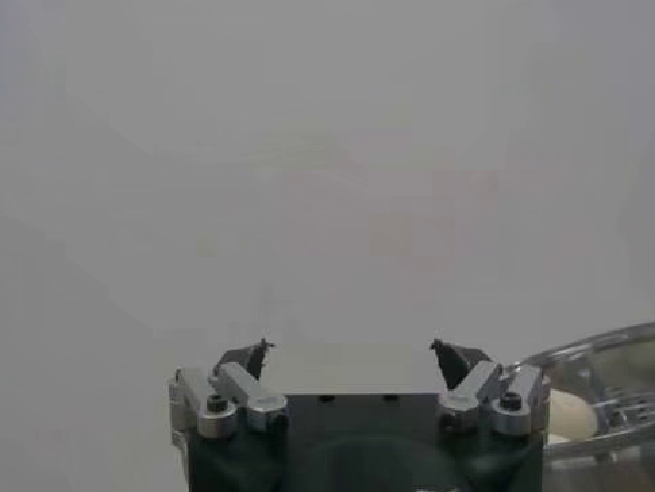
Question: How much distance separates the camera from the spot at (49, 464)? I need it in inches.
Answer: Roughly 23.3in from the viewpoint.

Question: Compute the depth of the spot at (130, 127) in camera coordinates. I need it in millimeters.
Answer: Roughly 661mm from the viewpoint.

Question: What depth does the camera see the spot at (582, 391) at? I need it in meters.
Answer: 0.498m, roughly.

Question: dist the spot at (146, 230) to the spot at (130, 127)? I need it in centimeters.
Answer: approx 15.7cm

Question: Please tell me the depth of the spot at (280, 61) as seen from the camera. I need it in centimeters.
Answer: About 71.4cm.

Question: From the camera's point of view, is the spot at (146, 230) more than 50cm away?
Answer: Yes.

